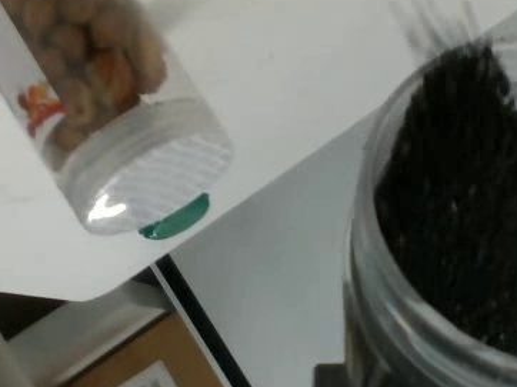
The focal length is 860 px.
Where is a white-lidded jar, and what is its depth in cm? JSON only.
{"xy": [134, 147], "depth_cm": 30.0}
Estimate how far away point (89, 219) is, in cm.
31.6
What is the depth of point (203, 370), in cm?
130.5
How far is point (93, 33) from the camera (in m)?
0.313
